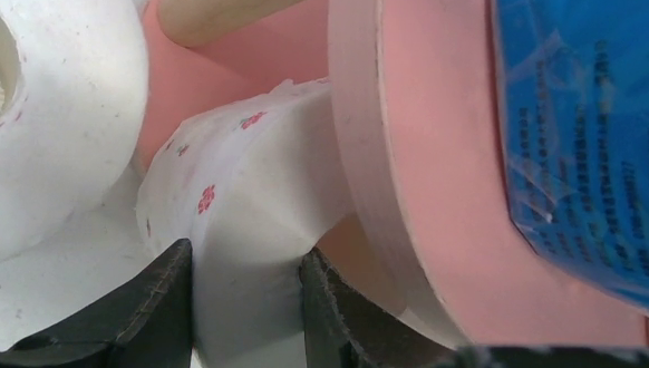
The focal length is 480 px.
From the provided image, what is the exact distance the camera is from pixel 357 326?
0.274 feet

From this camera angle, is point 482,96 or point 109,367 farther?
point 482,96

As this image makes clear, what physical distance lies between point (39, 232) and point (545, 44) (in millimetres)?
131

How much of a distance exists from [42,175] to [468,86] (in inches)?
4.34

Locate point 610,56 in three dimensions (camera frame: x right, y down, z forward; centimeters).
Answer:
(5.1, -2.3, 9.3)

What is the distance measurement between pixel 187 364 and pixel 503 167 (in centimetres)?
9.0

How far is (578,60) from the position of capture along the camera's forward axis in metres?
0.097

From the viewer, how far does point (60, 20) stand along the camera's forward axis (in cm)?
12.4

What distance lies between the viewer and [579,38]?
96 mm

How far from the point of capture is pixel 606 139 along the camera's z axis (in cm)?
9.7

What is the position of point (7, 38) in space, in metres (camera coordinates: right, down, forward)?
(-0.085, -0.039, 0.121)

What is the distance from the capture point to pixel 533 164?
0.108m

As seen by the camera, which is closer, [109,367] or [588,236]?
[109,367]

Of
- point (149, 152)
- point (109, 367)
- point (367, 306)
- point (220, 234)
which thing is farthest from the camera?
point (149, 152)

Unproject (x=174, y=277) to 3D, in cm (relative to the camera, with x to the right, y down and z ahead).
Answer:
(-3.4, 2.1, 10.7)

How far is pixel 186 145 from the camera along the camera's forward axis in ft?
0.603

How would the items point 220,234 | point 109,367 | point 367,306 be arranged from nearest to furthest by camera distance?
point 109,367 < point 367,306 < point 220,234

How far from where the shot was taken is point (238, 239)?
0.124 metres

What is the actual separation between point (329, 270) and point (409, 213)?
0.028 metres

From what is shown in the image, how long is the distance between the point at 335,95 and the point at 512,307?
6.9 cm

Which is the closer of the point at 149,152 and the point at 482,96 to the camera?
the point at 482,96

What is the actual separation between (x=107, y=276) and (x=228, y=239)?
15.6 cm

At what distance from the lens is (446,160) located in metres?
0.103
